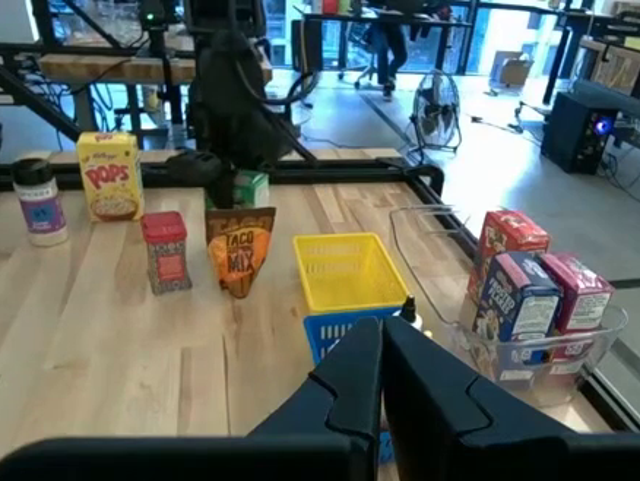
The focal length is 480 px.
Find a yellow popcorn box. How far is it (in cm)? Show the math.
Pixel: (108, 174)
Edge pixels: (105, 134), (114, 219)
Apparent size = √((114 - 105)² + (219 - 134)²) = 85 px
Actual size ≈ 12.4 cm
Depth = focal length · actual size / apparent size = 480 · 12.4 / 85 = 70.0 cm
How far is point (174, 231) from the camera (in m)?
0.545
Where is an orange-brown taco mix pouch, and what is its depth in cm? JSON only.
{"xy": [240, 250], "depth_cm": 56.0}
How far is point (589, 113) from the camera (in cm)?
301.1
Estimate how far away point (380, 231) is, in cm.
75.5
